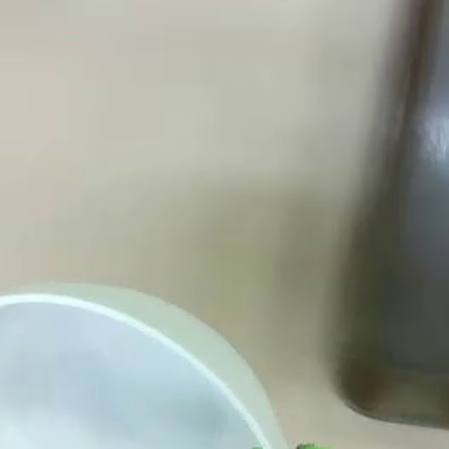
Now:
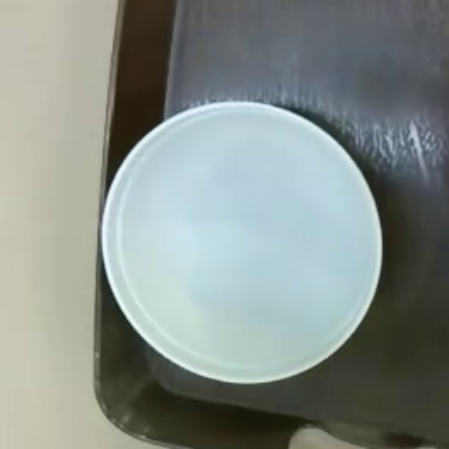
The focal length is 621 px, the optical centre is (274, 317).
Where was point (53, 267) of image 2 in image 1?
[275, 249]
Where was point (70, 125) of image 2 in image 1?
[308, 106]
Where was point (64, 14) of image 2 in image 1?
out of view
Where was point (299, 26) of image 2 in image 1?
out of view
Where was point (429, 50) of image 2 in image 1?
out of view
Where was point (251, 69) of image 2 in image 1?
out of view
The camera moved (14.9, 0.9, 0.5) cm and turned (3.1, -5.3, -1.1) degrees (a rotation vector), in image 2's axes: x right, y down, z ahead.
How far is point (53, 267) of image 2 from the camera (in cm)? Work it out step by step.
Match in image 1: (275, 249)
Lens distortion: too large to triangulate
Depth by eye ≈ 31.8 cm
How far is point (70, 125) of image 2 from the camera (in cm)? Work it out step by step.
Match in image 1: (308, 106)
Lens distortion: too large to triangulate
Depth by eye ≈ 29.3 cm
